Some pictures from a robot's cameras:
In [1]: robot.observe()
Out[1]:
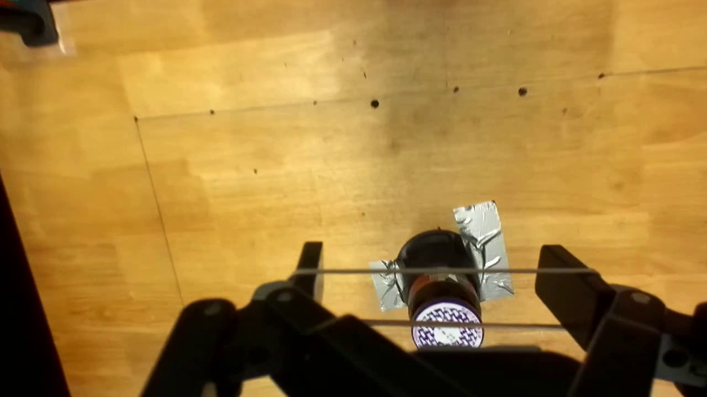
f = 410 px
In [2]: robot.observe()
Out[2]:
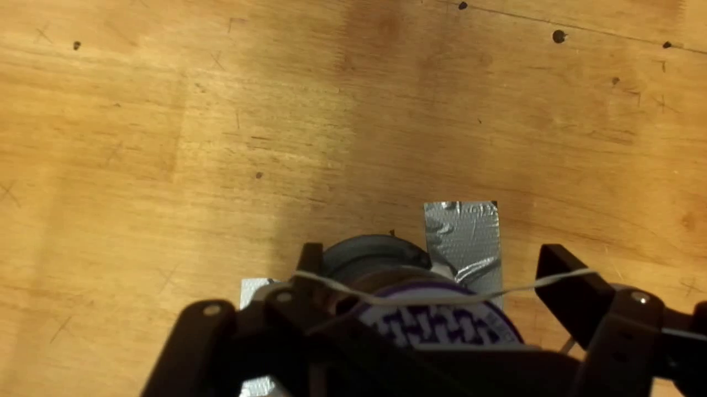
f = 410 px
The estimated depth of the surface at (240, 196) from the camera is 0.25 m.
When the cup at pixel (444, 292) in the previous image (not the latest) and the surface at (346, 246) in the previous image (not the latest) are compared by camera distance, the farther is the surface at (346, 246) in the previous image (not the latest).
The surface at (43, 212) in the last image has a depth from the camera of 0.25 m.
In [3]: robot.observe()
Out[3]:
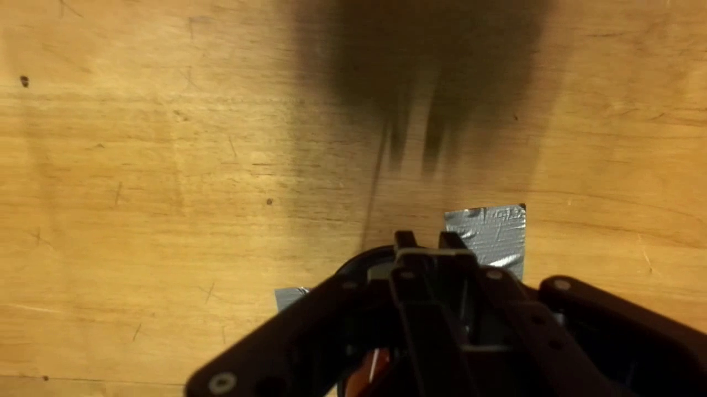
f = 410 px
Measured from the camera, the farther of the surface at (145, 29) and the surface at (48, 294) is the surface at (48, 294).
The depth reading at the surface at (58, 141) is 0.23 m.
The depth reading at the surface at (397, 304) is 0.11 m.
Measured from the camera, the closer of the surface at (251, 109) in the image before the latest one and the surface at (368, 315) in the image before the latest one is the surface at (368, 315) in the image before the latest one.
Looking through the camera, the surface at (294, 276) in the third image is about 0.27 m away.
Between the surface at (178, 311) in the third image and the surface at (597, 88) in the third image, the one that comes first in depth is the surface at (597, 88) in the third image.
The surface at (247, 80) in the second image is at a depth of 0.26 m.
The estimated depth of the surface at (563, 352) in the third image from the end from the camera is 0.51 m.
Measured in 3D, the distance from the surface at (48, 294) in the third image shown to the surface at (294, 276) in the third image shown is 0.17 m.
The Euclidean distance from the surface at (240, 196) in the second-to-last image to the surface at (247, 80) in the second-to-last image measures 0.08 m.
